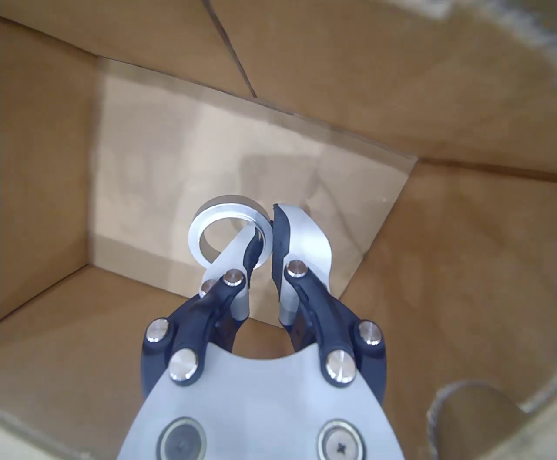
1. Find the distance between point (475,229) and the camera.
10.4 centimeters from the camera.
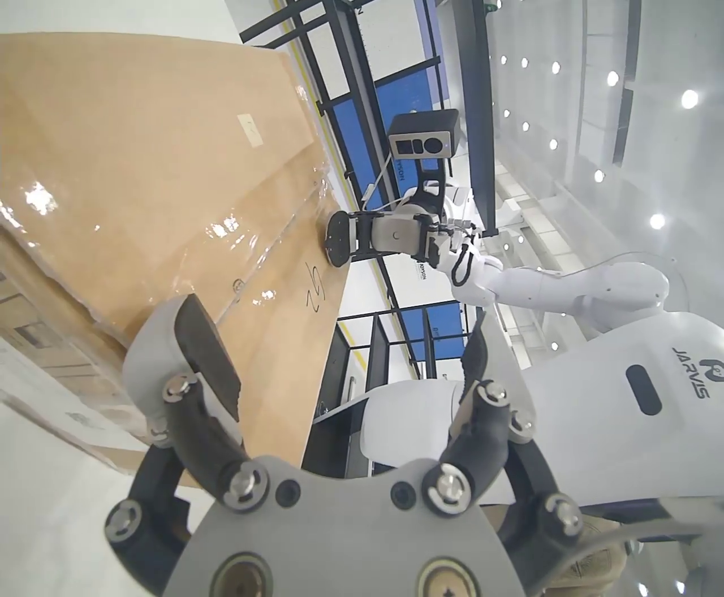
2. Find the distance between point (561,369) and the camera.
42.2 centimeters from the camera.
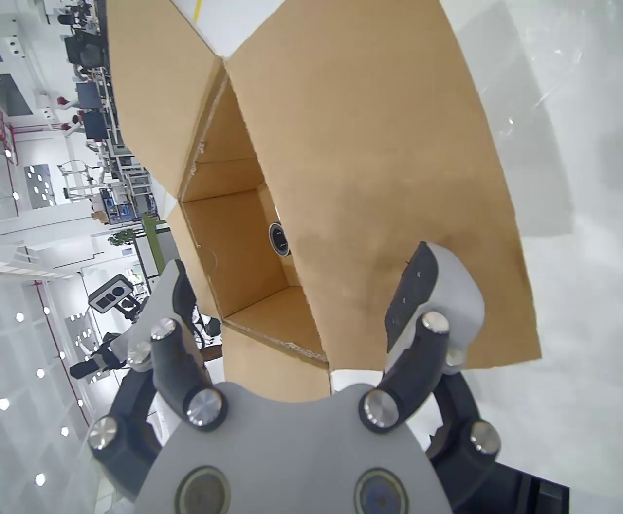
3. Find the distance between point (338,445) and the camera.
5.0 centimeters from the camera.
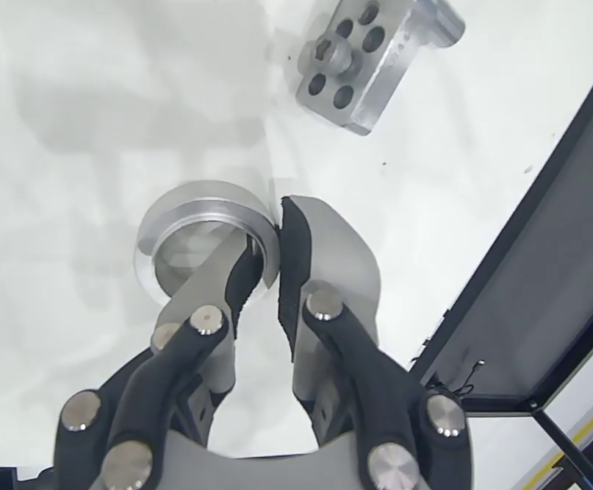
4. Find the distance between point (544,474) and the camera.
214.6 centimeters from the camera.
